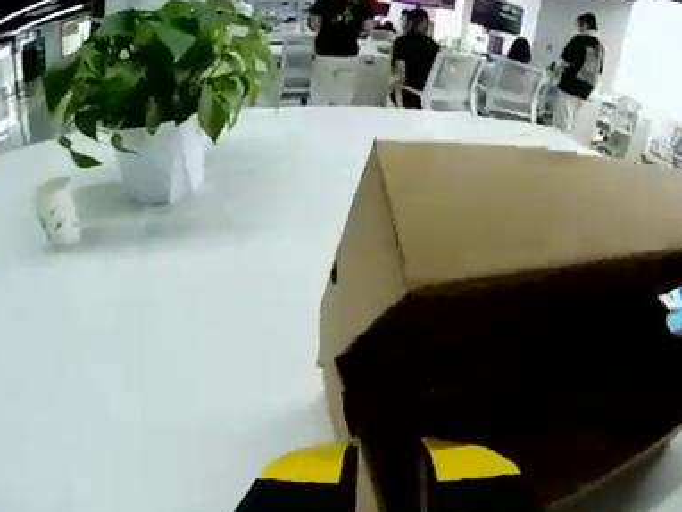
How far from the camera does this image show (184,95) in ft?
1.428

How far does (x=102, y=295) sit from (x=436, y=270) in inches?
16.03

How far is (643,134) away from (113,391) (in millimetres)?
5041

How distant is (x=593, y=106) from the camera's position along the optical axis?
3.189 m

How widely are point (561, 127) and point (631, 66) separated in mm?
2353

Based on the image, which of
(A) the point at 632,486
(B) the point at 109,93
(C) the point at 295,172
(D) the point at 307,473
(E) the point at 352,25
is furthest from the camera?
(E) the point at 352,25

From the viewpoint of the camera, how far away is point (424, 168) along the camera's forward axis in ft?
0.335

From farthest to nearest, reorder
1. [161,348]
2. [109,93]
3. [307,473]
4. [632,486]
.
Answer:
[109,93] → [161,348] → [632,486] → [307,473]

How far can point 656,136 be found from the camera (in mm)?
3258

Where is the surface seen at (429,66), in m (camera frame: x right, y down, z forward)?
(0.592, -1.362, 2.410)

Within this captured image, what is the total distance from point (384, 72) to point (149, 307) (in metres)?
3.014

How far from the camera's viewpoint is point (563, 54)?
111.08 inches

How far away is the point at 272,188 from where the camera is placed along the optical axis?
57.9cm

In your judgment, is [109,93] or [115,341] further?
[109,93]

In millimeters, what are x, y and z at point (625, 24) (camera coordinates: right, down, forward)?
(4017, -3572, 3581)

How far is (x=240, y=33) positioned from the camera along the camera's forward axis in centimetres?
49.9

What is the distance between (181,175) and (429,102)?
2344 millimetres

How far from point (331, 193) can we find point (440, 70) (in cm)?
225.7

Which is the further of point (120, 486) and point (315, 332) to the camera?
point (315, 332)

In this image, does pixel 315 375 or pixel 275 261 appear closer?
pixel 315 375

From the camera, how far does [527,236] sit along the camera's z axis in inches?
3.57

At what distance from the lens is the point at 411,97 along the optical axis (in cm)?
259.1

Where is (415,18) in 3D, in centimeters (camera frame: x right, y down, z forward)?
(50.2, -182.0, 243.3)
